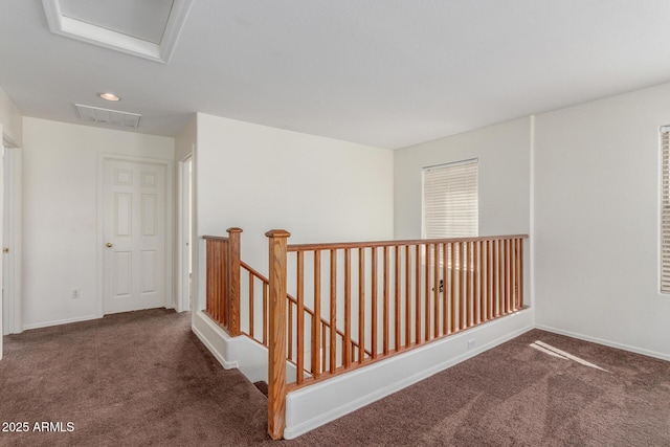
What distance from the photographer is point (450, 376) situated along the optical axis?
2.38m

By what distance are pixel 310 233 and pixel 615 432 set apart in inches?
121

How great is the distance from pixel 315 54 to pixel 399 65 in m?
0.59

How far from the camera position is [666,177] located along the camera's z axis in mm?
2611

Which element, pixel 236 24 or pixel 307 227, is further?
pixel 307 227

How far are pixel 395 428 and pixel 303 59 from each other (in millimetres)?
2335

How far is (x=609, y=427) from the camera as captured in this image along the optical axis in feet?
5.86

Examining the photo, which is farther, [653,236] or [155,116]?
[155,116]

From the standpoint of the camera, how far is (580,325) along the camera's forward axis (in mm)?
3072

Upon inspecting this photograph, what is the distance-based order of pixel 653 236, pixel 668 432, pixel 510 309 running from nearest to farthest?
pixel 668 432 → pixel 653 236 → pixel 510 309

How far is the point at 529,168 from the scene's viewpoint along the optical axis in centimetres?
335

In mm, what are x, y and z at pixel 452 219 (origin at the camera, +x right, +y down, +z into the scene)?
(1512, -54, 4156)

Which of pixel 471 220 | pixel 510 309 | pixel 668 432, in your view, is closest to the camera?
pixel 668 432

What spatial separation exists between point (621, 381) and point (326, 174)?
132 inches

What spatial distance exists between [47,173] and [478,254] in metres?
4.56

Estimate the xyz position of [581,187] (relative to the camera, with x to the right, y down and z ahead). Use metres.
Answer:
(2.32, -0.33, 3.04)

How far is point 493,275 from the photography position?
3107mm

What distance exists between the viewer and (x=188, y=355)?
9.07 feet

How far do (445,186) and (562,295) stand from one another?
5.86 feet

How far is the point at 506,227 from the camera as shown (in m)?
3.56

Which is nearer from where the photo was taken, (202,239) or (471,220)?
(202,239)

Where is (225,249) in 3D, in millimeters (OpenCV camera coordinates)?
(-925, 221, 2736)

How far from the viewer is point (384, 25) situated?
5.93 feet
